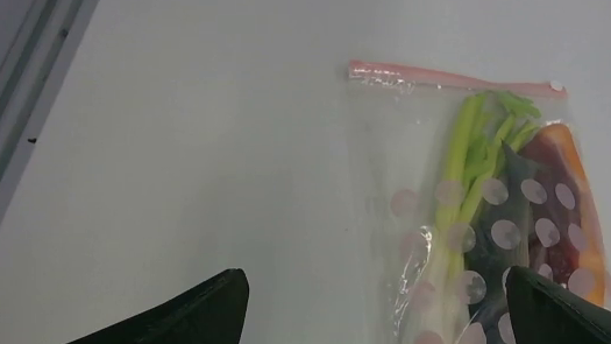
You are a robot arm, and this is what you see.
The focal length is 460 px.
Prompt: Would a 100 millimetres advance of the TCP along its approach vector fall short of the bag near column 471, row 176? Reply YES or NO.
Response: YES

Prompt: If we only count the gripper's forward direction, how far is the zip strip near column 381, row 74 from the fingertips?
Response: ~341 millimetres

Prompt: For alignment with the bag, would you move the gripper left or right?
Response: right

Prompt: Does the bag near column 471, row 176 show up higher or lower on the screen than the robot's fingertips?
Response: higher

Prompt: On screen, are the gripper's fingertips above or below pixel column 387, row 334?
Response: above

